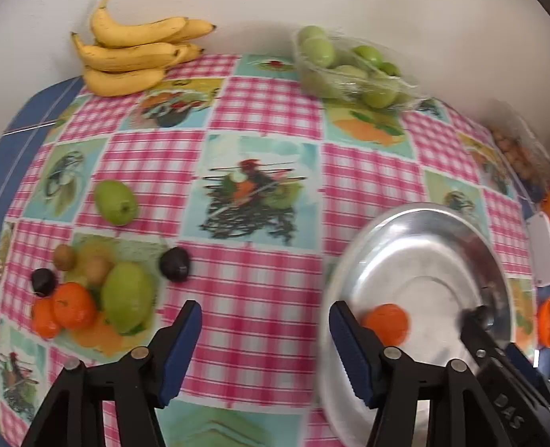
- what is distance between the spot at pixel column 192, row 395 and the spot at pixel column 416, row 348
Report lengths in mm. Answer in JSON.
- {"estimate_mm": 192}
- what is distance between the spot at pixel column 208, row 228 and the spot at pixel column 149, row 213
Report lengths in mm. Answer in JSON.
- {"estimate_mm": 60}
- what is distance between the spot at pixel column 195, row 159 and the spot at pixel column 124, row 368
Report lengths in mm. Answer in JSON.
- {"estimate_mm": 208}
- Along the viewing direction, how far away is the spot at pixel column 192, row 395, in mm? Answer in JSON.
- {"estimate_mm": 143}
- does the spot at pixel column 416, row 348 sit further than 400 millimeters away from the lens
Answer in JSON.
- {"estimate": false}
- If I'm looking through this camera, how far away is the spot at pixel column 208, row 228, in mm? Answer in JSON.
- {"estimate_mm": 202}
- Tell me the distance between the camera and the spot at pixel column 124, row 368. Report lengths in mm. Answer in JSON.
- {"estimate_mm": 58}
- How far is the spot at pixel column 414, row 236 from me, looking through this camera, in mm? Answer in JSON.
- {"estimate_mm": 204}
